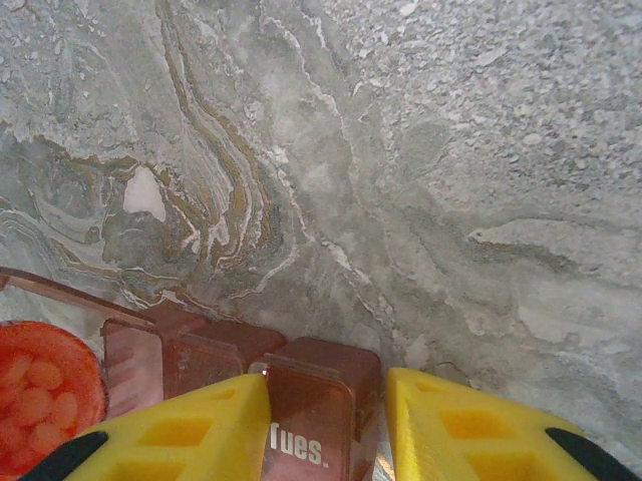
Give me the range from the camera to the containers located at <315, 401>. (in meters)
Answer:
around 0.089 metres
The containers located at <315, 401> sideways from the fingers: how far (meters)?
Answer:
0.003 metres left
